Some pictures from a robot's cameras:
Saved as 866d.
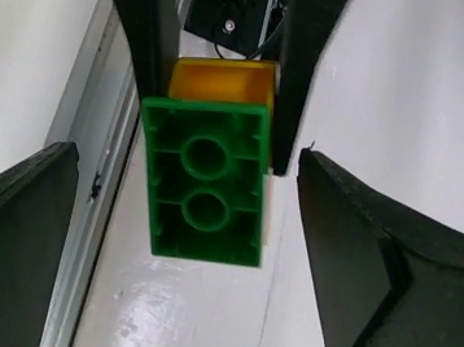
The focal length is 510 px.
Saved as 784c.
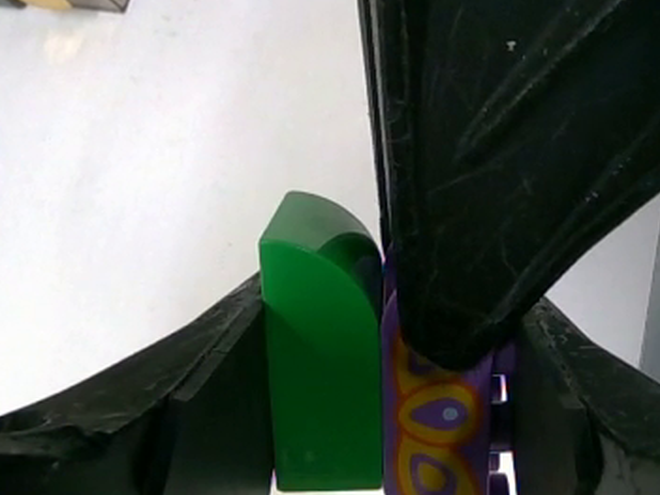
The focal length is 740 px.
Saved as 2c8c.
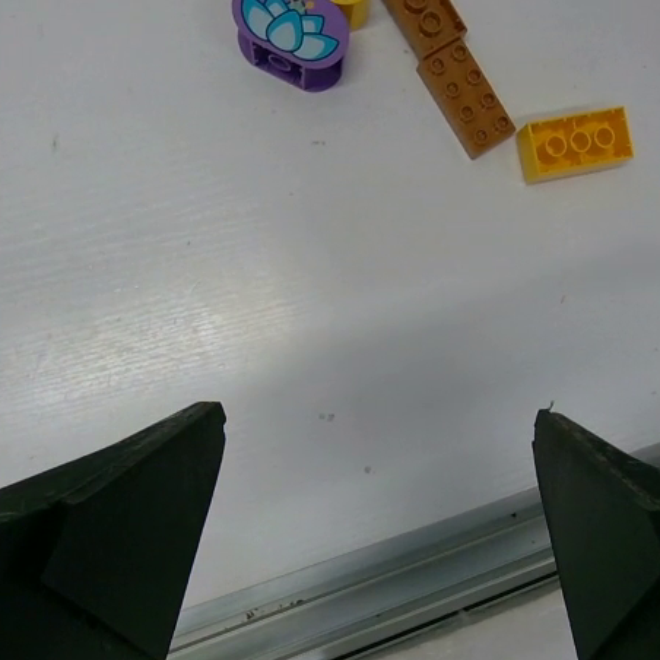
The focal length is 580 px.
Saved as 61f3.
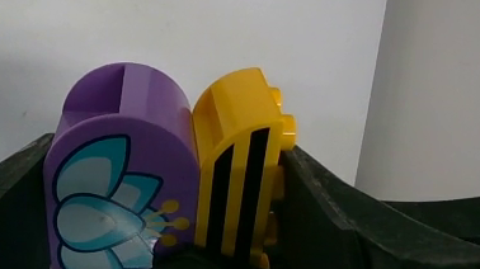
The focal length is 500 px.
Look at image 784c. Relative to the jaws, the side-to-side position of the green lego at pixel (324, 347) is 1cm to the left.
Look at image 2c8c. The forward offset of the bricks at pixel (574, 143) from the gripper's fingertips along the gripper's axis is 24cm.
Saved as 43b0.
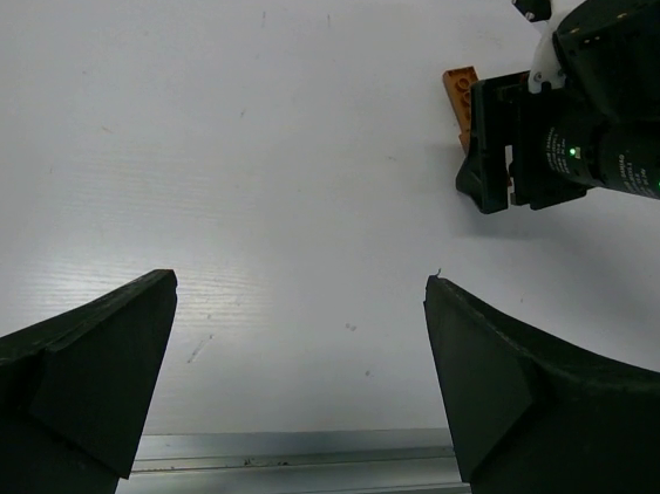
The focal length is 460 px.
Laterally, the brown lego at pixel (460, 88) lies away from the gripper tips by 14cm to the right.
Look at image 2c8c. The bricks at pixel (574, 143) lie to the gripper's right.
